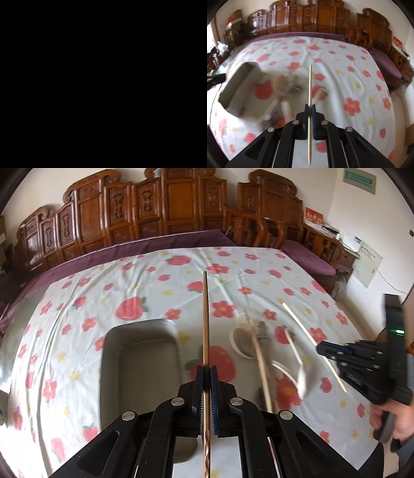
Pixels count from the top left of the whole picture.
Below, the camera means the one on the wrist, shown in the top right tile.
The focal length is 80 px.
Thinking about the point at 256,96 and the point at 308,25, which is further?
the point at 308,25

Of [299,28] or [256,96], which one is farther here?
[299,28]

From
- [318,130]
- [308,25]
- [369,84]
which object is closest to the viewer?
[318,130]

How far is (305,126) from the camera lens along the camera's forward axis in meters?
0.076

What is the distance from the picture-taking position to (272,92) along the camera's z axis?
221 mm

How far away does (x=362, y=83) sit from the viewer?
24.2cm

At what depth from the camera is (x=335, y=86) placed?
0.233 meters

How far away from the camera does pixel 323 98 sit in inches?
8.26

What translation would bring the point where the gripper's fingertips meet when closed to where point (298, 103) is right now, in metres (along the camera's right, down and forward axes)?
(-0.031, 0.006, 0.072)

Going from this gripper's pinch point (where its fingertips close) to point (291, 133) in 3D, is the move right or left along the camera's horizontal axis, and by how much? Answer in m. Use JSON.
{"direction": "left", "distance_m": 0.018}

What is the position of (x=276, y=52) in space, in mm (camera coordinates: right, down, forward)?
(-179, -185, 369)

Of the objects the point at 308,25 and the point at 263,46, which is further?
the point at 308,25

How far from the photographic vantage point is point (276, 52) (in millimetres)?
373

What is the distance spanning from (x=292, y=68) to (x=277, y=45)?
273mm

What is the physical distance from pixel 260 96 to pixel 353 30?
878mm

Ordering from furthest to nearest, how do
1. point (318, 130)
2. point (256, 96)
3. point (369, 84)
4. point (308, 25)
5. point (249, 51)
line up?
point (308, 25) > point (249, 51) > point (369, 84) > point (256, 96) > point (318, 130)

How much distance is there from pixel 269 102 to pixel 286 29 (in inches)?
49.96

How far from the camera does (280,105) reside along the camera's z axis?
198 mm

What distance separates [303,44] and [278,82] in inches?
12.34

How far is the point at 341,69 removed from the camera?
282 mm

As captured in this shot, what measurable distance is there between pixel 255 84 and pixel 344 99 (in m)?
0.295

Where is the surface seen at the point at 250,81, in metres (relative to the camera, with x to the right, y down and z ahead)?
(-0.197, -0.018, 0.207)

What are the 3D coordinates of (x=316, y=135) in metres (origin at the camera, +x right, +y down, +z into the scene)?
(0.007, 0.046, 0.066)

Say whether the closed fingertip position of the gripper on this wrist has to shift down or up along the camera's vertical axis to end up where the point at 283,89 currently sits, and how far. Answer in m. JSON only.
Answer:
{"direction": "up", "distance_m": 0.031}

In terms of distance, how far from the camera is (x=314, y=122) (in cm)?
7.9

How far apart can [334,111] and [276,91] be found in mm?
164

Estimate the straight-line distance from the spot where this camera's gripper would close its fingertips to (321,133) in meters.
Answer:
0.062
